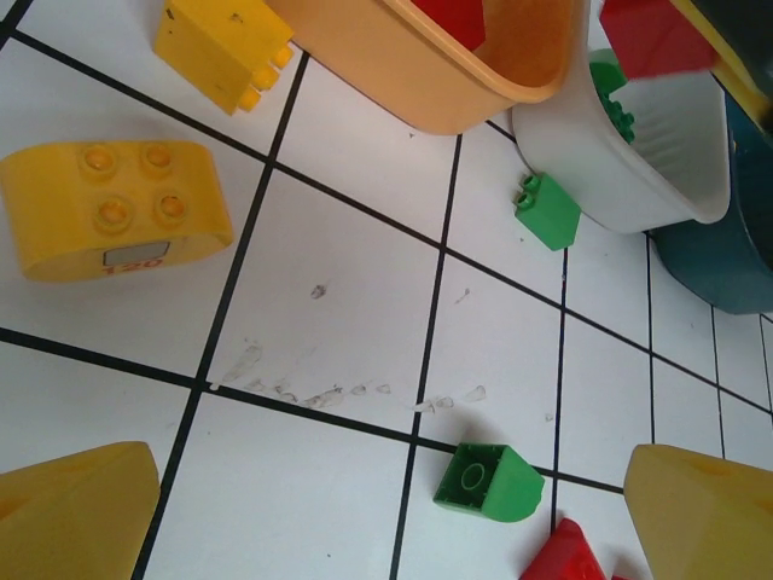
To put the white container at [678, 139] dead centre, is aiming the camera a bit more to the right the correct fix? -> yes
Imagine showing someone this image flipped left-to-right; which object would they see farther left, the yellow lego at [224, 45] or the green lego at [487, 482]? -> the green lego
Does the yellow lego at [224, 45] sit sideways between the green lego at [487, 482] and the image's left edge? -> yes
